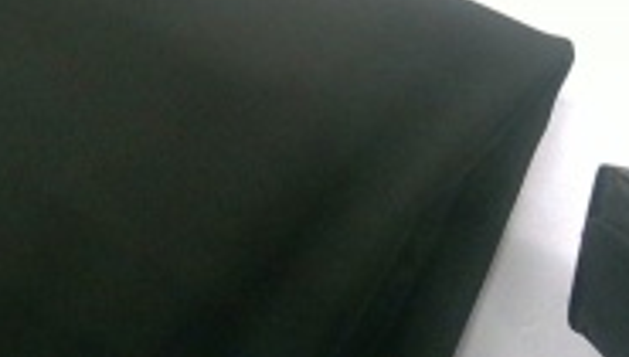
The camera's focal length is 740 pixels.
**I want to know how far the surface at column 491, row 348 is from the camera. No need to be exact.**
Roughly 5 inches.

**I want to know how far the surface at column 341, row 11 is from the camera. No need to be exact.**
Roughly 6 inches.

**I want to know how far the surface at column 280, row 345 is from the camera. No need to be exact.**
Roughly 5 inches.

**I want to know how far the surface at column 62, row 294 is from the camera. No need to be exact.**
Roughly 5 inches.

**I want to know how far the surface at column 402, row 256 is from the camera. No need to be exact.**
Roughly 5 inches.

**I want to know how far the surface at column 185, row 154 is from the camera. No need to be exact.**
Roughly 5 inches.

